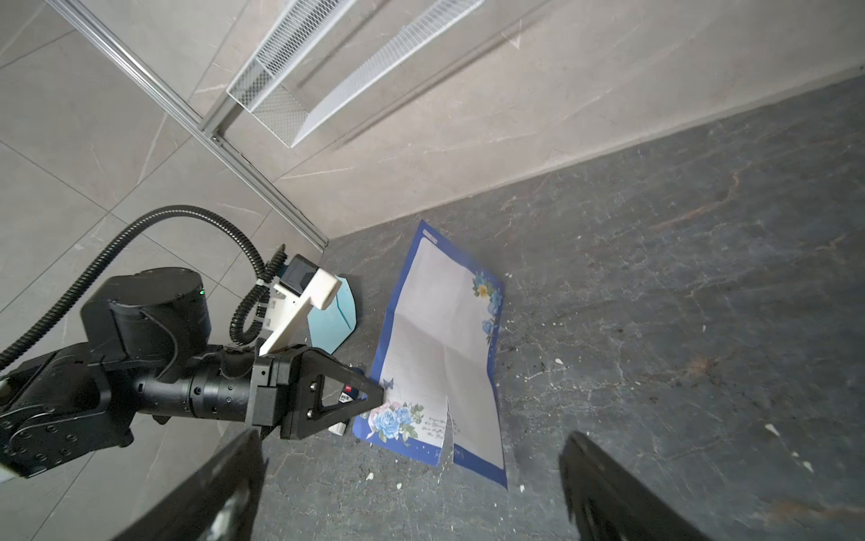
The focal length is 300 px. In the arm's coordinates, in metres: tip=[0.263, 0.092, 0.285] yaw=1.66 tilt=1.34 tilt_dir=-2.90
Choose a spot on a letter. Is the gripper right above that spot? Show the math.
Letter: at (444, 355)
Going straight down, the gripper lands: below the picture
Offset right in the picture: about -0.073 m
Offset up in the picture: about 0.156 m
Picture right, in the arm's axes = (cos(yaw), sin(yaw)) = (cos(1.66), sin(1.66)) = (-0.089, 0.996)
Picture up, in the arm's axes = (-sin(yaw), cos(yaw)) = (-0.996, -0.089)
Move = offset right * picture right + offset up * picture up = -0.073 * (-0.089, 0.996) + 0.156 * (-0.996, -0.089) = (-0.149, -0.087) m
Target = tip + move = (0.263, 0.092) + (-0.149, -0.087) = (0.114, 0.005) m
Distance to move = sqrt((-0.149)^2 + (-0.087)^2) = 0.173 m
Lined up (within 0.02 m)? 0.173 >= 0.02, so no
